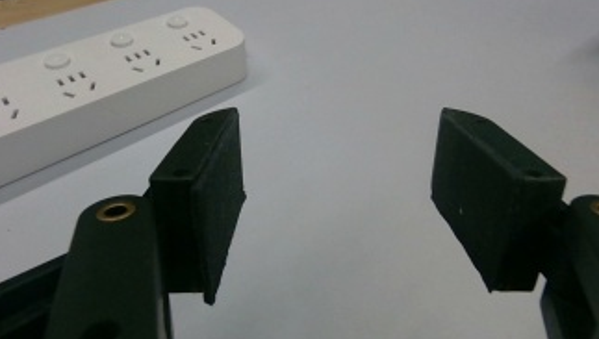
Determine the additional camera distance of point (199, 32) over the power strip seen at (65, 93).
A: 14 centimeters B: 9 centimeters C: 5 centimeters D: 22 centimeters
C
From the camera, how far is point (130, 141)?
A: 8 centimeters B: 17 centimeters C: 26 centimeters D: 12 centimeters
C
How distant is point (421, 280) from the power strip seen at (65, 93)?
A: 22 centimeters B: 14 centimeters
A
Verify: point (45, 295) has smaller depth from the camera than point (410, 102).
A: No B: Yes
B
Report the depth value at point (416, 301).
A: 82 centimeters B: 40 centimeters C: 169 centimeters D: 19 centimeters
D
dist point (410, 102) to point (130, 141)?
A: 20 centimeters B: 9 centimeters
A
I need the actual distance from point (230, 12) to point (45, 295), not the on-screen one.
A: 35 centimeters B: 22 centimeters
A
